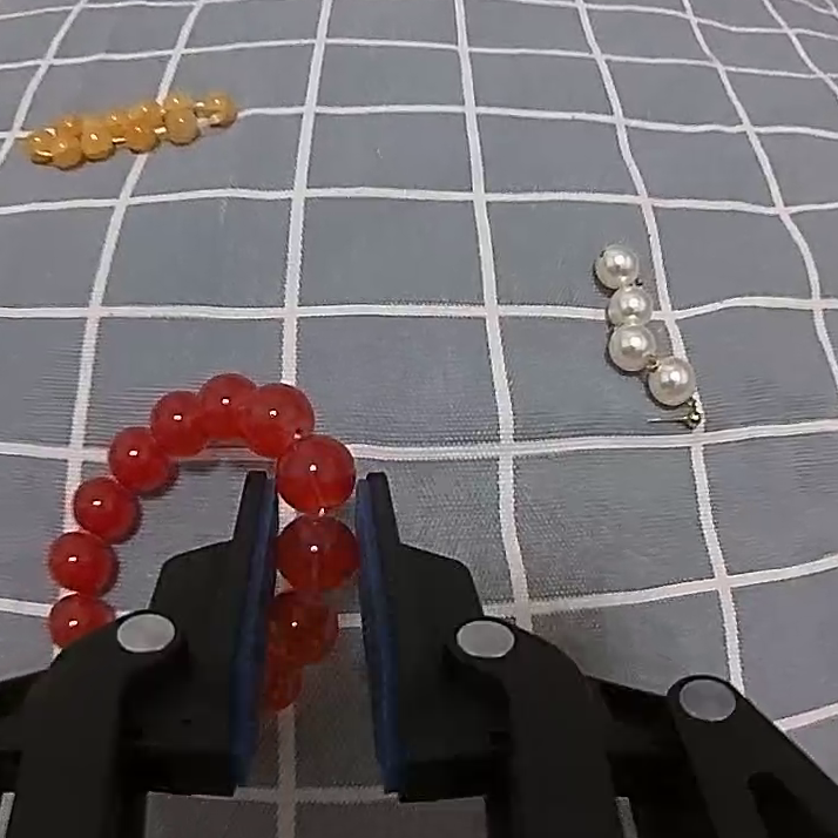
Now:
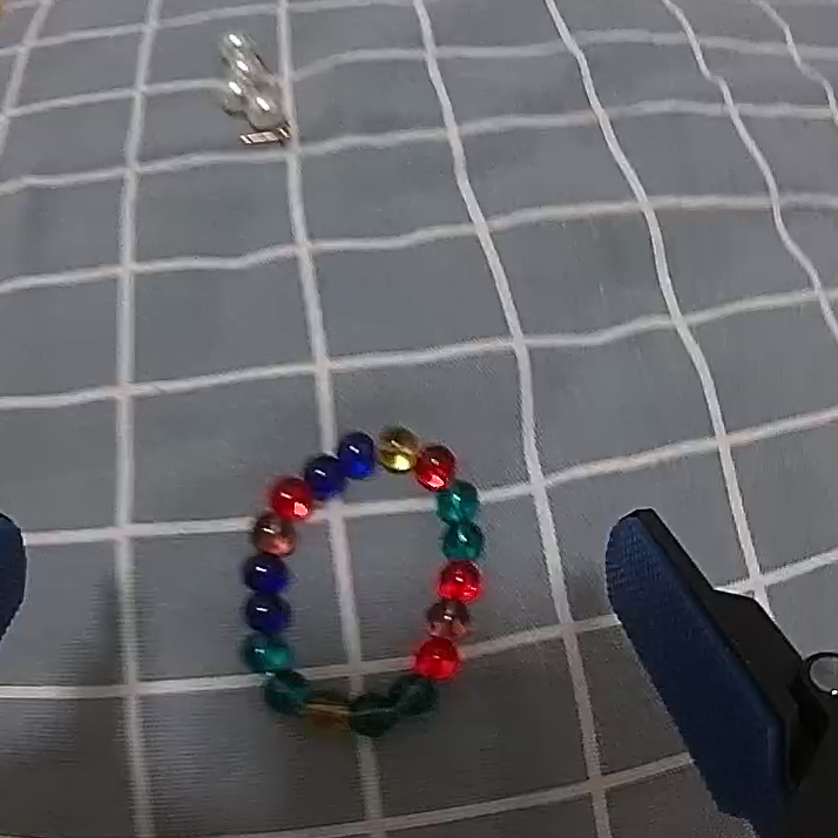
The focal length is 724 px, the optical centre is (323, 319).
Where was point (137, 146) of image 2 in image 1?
[508, 409]
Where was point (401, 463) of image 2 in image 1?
hidden
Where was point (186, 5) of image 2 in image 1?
[514, 172]
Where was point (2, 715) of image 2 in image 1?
out of view
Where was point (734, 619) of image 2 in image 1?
on the gripper
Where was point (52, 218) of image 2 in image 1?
[400, 516]
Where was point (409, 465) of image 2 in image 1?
hidden
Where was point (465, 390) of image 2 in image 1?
out of view
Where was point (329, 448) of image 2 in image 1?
hidden
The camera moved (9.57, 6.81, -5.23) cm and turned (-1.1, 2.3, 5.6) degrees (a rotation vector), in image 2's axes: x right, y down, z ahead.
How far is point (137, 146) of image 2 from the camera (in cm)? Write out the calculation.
Match in image 1: (508, 409)
Lens distortion: small
Corrected for the turn = (508, 409) rotated by (1.1, -2.3, -5.6) degrees = (484, 377)
Disparity in x = 484 - 137 = 347 px
Pixels from centre = 484 - 323 = 161 px
Depth = (focal length · move right - pixels from centre · move ahead) / disparity = (724 · 9.57 - 161 · (-5.23)) / 347 = (6928.68 - (-842.03)) / 347 = 7770.71 / 347 = 22.4 cm
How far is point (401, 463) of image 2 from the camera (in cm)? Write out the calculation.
Match in image 1: hidden, so can't triangulate
Depth by eye ≈ 16.4 cm
